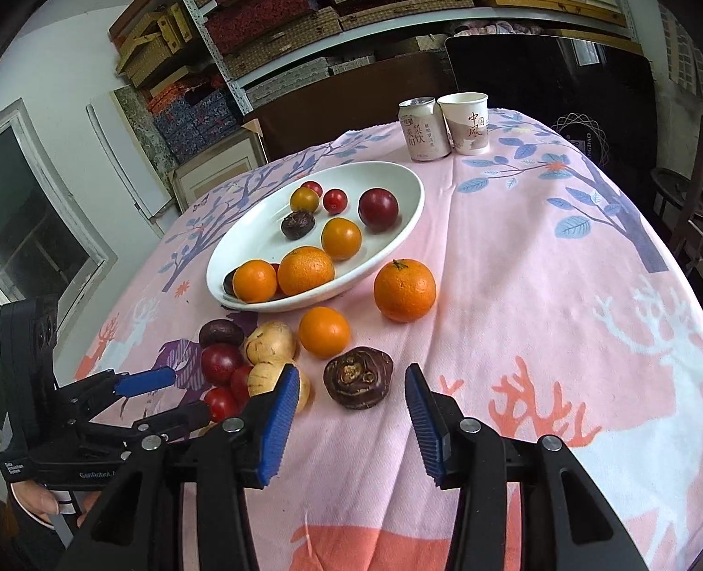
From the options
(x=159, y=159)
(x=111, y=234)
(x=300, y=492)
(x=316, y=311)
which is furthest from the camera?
(x=159, y=159)

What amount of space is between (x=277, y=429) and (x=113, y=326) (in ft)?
1.736

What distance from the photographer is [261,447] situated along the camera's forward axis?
0.066 metres

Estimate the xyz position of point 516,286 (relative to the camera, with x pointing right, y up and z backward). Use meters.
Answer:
(0.120, 0.000, -0.183)

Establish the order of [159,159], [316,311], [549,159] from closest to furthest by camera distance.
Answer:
[316,311] < [549,159] < [159,159]

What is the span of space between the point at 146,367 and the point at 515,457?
0.387 meters

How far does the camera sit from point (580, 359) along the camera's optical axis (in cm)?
13.2

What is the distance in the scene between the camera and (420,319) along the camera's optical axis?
20.3cm

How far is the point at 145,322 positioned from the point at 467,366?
1.455 feet

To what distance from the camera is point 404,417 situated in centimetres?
15.6

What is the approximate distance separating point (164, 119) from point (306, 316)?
5.693 ft

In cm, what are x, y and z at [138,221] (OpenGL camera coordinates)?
(-113.9, 35.5, -119.0)

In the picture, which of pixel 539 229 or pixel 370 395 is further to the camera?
pixel 539 229

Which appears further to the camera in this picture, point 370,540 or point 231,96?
point 231,96

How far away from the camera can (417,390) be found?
3.79 inches

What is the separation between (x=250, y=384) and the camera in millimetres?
168

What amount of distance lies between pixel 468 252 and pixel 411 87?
3.357ft

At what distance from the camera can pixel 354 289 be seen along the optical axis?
0.814 feet

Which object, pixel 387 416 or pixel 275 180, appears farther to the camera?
pixel 275 180

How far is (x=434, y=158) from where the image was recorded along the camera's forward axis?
0.375 metres

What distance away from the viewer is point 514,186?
266mm

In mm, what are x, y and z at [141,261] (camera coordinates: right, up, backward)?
(-1112, 140, -1213)

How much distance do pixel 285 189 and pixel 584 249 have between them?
1.242 ft
